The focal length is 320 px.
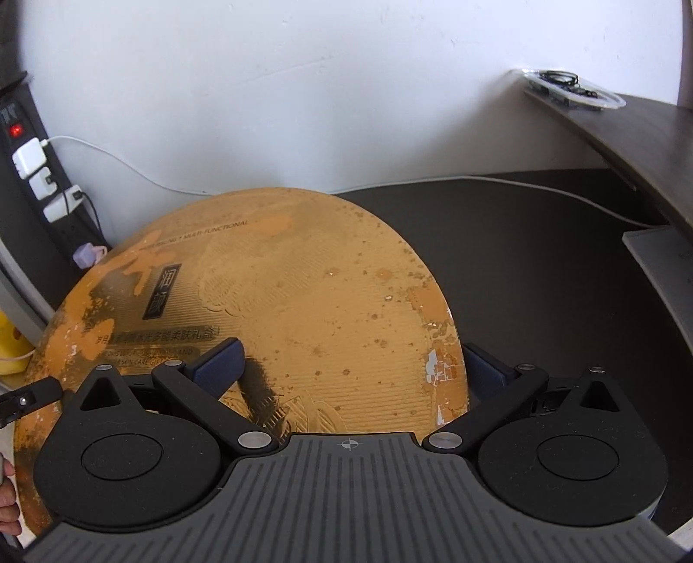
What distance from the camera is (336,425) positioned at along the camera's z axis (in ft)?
0.356

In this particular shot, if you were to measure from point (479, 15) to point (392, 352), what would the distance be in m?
0.385

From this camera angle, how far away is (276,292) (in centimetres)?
16.3

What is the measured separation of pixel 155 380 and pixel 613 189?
526 mm

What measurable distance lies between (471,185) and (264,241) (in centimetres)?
31.1

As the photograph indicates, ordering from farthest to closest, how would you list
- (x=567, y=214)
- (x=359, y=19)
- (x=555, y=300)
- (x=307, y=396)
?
(x=567, y=214) → (x=359, y=19) → (x=555, y=300) → (x=307, y=396)

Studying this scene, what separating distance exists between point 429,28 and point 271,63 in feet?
0.630

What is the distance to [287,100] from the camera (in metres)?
0.357

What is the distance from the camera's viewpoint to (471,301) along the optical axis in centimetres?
27.4

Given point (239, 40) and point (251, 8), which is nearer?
point (251, 8)

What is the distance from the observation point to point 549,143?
370 mm

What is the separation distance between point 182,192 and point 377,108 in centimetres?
31.9

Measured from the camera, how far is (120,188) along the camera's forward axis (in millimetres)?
435

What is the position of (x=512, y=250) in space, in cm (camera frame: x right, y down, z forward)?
(16.3, -2.7, 30.6)

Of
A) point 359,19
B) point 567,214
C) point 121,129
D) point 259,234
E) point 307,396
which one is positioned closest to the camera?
point 307,396

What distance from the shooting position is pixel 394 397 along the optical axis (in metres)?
0.112

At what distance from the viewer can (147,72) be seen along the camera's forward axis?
0.307 metres

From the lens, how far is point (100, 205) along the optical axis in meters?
0.455

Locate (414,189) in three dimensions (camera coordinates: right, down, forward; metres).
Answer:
(0.081, -0.117, 0.420)

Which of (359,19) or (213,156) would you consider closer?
(359,19)

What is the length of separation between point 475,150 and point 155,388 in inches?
17.19

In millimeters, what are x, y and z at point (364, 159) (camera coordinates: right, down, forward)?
(13, -156, 414)

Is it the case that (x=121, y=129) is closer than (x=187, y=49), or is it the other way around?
(x=187, y=49)
